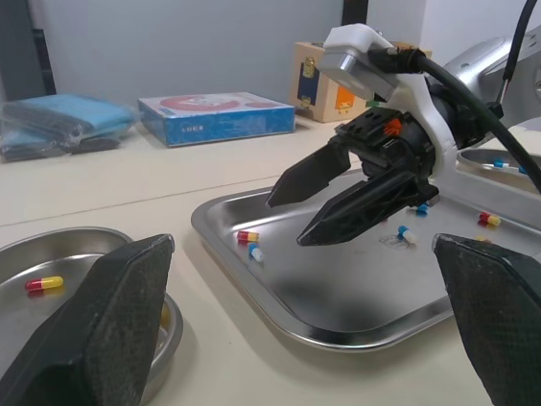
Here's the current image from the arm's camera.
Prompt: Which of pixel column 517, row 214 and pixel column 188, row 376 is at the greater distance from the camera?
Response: pixel column 517, row 214

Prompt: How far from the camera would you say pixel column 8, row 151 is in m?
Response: ~0.525 m

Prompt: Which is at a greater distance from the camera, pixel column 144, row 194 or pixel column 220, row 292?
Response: pixel column 144, row 194

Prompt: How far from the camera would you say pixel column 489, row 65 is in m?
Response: ~0.239 m

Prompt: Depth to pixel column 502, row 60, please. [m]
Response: ~0.237 m

